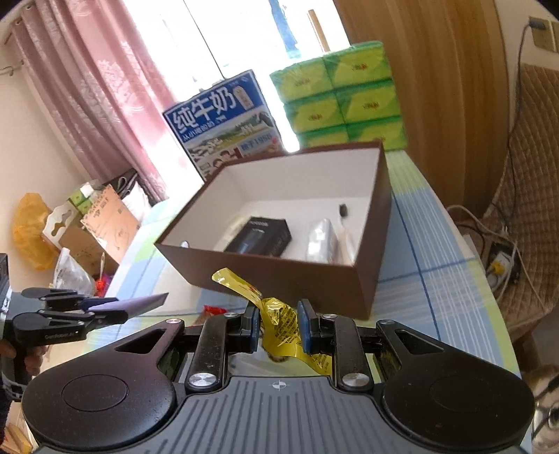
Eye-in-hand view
Does the gap between the lens and pixel (75, 274) exceed 550 mm? Answer yes or no.
Answer: Yes
Distance between pixel (464, 53) and pixel (211, 229) please
Report lengths in millimeters. Tell me briefly.
Answer: Somewhere around 814 mm.
Could you check which is nearer to the camera, pixel (437, 328) or pixel (225, 198)? Tell me briefly.
Answer: Pretty sure it's pixel (437, 328).
Compute the depth of pixel (226, 184) in camera coordinates. Report lengths in millimeters. Tell me briefly.
Answer: 563 mm, roughly.
How far away does pixel (314, 111) sit from the point where this was shot? Report lengths in millimeters. Tell me briefly.
Answer: 541 mm, roughly.
From this vantage point, how far off is pixel (211, 229)? Report lengths in millimeters. Tell me briefly.
Answer: It's 532 mm away.
What distance separates pixel (464, 53) from the camera? Report lengths in millimeters. Tell me briefly.
Answer: Estimated at 430 mm.
